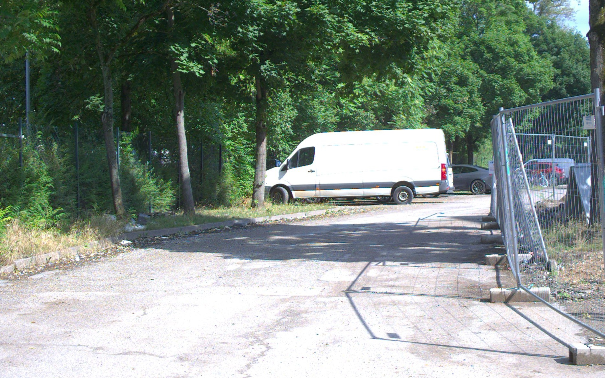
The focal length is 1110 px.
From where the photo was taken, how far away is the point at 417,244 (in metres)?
18.5

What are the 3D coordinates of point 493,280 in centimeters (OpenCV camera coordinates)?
(235, 112, 1367)

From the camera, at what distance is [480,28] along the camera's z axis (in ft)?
216

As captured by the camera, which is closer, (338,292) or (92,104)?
(338,292)

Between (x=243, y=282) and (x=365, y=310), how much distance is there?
2.82m

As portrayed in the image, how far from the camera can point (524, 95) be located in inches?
2538

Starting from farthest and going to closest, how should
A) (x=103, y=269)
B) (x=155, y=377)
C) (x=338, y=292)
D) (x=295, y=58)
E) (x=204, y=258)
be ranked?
(x=295, y=58), (x=204, y=258), (x=103, y=269), (x=338, y=292), (x=155, y=377)

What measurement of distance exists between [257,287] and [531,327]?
14.1ft

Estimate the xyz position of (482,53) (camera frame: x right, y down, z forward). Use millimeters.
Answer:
(10620, -7948, 65658)

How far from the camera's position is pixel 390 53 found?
31.5 metres

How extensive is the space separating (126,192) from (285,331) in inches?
484

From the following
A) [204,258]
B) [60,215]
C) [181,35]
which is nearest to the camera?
[204,258]

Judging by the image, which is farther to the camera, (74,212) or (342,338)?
(74,212)

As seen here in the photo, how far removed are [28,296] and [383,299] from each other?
403cm

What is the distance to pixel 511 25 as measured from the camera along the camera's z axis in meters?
66.5

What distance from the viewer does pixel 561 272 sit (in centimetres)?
1408

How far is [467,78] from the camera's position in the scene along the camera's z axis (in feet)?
208

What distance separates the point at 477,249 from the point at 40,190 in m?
7.32

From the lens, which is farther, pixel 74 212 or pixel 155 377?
pixel 74 212

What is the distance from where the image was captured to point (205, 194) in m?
32.1

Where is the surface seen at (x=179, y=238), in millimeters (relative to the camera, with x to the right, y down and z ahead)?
(-2264, 912, 20485)

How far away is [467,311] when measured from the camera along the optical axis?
11245mm

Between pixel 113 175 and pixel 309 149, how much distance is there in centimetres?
1702
